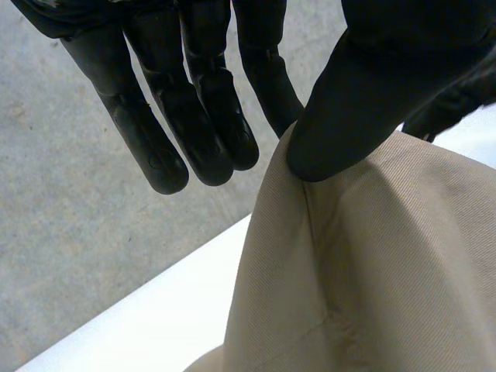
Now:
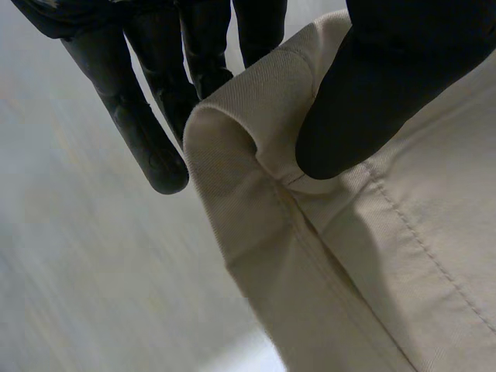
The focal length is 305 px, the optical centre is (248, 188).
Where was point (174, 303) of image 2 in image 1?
[86, 238]
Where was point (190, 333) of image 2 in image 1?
[104, 264]
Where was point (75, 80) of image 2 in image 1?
out of view
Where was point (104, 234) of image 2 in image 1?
[6, 176]
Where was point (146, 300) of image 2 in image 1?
[57, 236]
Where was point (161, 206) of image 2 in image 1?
[65, 149]
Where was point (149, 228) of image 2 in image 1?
[55, 170]
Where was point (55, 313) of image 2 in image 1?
out of view
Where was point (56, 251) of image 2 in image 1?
out of view
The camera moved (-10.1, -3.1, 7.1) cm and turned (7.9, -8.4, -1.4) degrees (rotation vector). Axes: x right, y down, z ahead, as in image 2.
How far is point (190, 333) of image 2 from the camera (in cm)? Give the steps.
Match in image 1: (104, 264)
Lens distortion: small
Without the rotation = (104, 264) rotated by (-7.9, 8.4, 1.4) degrees = (148, 302)
Disparity in x = 148 − 190 = -42 px
Pixels from centre = 148 − 248 = -100 px
Depth = (focal length × move right − pixels from centre × move ahead) / disparity = (305 × (-10.1) − (-100) × 7.1) / (-42) = (-3080.5 − (-710)) / (-42) = -2370.5 / (-42) = 56.4 cm
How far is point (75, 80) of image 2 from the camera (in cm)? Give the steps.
Match in image 1: out of view, so can't triangulate
Estimated depth ≈ 51.8 cm
